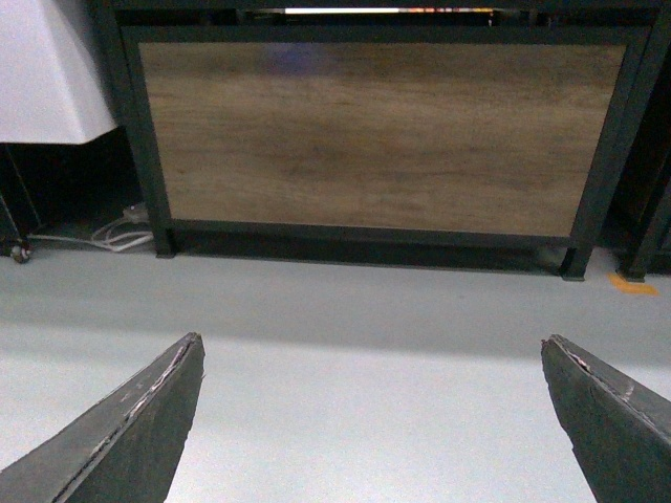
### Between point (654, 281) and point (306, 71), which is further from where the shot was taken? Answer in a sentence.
Of point (306, 71) and point (654, 281), the one farther from the camera is point (654, 281).

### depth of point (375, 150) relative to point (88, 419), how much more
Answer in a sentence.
Point (375, 150) is more remote from the camera than point (88, 419) by 88.2 centimeters.

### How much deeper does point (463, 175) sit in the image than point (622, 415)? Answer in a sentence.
Measured from the camera, point (463, 175) sits behind point (622, 415) by 88.8 centimeters.

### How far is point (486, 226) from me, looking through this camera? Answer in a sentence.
The range from the camera to point (486, 226) is 102.4 centimeters.

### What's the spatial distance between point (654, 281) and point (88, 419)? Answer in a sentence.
Measured in 3D, the distance from point (654, 281) to point (88, 419) is 131.9 centimeters.

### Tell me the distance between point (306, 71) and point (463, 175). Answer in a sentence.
The real-world distance between point (306, 71) and point (463, 175) is approximately 42.0 centimeters.

